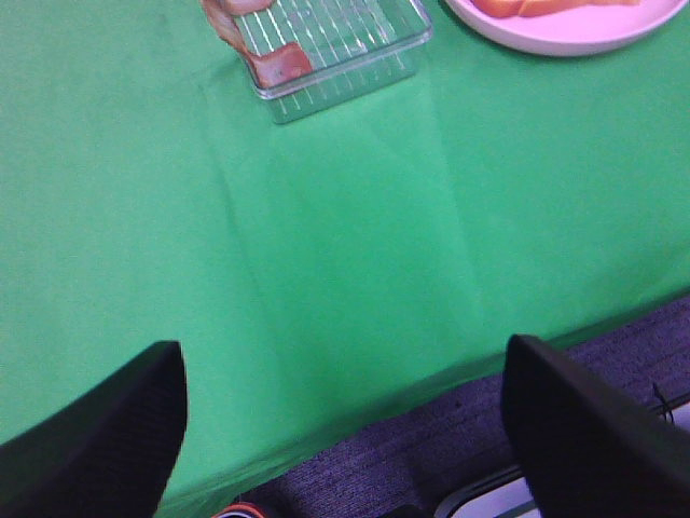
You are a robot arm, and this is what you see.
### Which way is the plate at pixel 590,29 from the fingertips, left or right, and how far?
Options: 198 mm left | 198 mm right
198 mm right

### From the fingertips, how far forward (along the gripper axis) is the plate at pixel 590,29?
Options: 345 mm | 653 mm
345 mm

